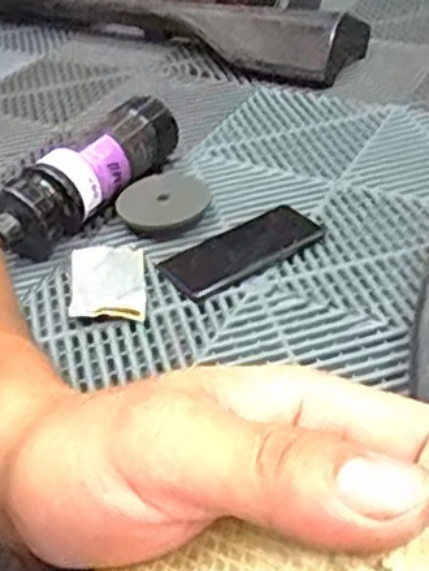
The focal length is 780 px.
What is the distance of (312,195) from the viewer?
2.790ft

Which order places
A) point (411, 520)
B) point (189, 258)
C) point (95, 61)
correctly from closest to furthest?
point (411, 520) → point (189, 258) → point (95, 61)

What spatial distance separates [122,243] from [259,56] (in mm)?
458

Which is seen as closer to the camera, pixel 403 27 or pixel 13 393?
pixel 13 393

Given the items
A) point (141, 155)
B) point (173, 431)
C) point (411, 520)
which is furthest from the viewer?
point (141, 155)

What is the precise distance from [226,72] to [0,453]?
0.96 meters

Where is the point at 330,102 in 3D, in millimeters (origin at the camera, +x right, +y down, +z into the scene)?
(151, -238, 1002)

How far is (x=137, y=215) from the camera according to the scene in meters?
0.81

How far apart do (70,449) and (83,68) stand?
3.520 feet

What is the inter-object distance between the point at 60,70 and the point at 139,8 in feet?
0.57

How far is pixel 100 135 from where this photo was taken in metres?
0.82

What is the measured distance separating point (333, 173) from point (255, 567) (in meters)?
0.74

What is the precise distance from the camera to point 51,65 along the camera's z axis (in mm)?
1204

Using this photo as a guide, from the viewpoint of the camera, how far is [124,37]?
1.23 metres

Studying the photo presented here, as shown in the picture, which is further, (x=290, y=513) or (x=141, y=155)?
(x=141, y=155)

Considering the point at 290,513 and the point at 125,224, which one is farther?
the point at 125,224

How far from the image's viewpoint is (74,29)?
126.4 cm

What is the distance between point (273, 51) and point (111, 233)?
445 millimetres

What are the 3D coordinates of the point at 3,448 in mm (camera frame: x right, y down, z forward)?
(-58, 44, 219)

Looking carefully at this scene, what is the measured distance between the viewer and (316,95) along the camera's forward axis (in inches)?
39.92

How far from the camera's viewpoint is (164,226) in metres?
0.80

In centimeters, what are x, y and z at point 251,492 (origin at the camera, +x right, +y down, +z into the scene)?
(0.8, 4.2, 16.5)

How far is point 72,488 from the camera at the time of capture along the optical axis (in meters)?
0.18
